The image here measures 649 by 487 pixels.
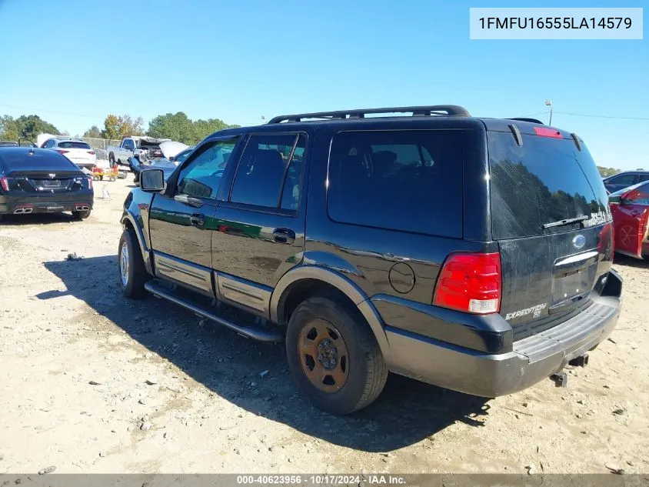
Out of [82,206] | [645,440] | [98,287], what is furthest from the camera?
[82,206]

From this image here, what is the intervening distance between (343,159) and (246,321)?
183 cm

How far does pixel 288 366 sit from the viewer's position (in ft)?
12.7

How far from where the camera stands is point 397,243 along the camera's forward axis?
2.76m

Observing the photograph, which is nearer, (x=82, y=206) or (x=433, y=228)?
(x=433, y=228)

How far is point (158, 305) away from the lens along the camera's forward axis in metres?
5.47

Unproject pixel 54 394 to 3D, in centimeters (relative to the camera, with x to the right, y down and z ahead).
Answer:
(-201, 112, 351)

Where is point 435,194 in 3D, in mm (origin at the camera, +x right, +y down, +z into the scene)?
(632, -280, 2675)

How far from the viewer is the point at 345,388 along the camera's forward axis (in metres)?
3.13

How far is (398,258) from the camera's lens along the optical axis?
274cm

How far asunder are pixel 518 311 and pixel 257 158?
235cm

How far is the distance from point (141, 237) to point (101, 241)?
4.29 meters

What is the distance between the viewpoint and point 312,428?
3180 millimetres

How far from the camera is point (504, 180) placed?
2628 mm

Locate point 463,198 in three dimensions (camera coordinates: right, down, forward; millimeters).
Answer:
(754, -243, 2558)

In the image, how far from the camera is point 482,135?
102 inches

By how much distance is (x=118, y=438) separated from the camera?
302cm

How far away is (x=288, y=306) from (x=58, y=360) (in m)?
2.10

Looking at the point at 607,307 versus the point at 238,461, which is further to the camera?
the point at 607,307

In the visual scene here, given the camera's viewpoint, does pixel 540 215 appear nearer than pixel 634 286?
Yes

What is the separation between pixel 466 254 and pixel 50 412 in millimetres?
2986

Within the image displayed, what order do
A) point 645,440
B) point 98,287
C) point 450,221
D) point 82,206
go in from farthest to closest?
1. point 82,206
2. point 98,287
3. point 645,440
4. point 450,221

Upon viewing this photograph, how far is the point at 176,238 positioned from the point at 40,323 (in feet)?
5.67
